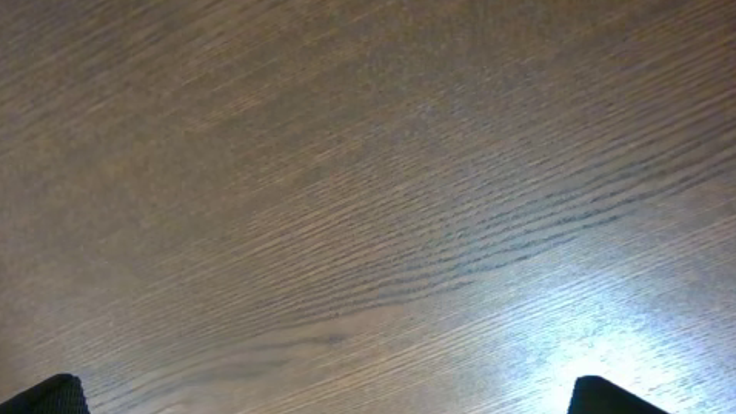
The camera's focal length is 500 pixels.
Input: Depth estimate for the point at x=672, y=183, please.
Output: Approximately 266 mm.
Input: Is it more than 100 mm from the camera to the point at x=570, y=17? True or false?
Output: True.
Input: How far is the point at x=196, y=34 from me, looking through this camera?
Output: Approximately 243 mm.
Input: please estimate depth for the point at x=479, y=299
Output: Approximately 275 mm.
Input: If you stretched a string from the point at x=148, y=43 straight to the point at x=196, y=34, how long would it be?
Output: Approximately 25 mm.
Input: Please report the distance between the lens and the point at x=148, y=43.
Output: Approximately 243 mm.
